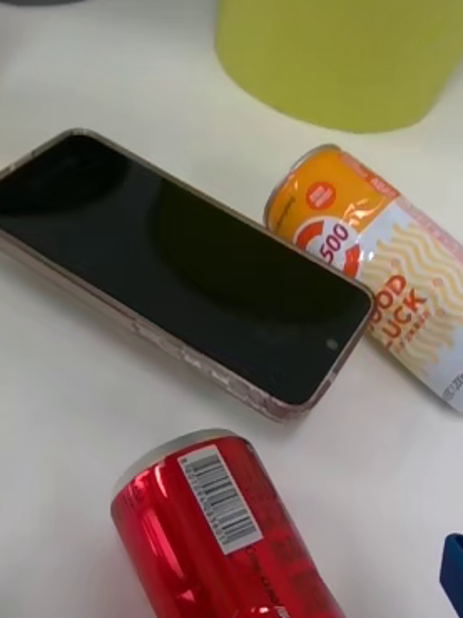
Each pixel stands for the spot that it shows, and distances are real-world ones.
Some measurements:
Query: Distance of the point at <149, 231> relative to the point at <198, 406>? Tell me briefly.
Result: My estimate is 7.5cm.
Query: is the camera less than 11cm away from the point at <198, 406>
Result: no
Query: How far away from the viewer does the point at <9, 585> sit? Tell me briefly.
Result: Approximately 20.7cm.
